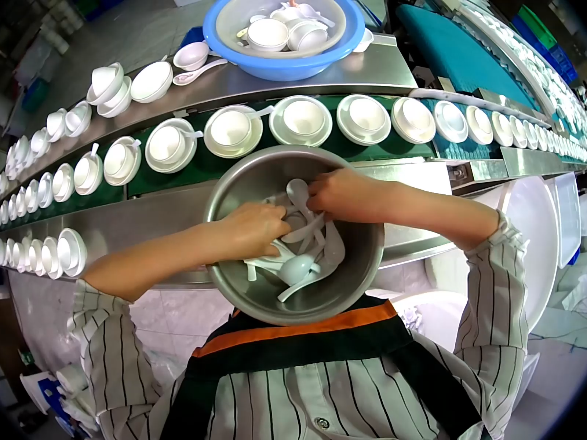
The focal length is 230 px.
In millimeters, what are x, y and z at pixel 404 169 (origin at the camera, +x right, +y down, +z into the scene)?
(228, -100, 413)

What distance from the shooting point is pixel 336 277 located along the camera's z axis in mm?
353

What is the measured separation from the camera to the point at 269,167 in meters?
0.421

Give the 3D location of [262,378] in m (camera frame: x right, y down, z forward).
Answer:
(-0.027, 0.148, 0.170)

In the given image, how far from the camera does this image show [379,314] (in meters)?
0.258

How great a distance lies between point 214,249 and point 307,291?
7.63 inches

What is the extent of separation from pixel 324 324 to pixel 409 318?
1023mm

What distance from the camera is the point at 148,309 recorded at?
130.0cm

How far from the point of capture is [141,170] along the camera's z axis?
1.453 ft

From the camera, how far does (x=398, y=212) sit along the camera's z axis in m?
0.238

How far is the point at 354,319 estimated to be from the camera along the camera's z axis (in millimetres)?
256

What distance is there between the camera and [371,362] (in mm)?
188

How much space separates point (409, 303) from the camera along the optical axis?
947 millimetres

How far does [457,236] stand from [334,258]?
19.7 cm

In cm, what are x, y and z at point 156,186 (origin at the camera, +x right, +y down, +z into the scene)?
(-31.1, -7.3, 44.3)
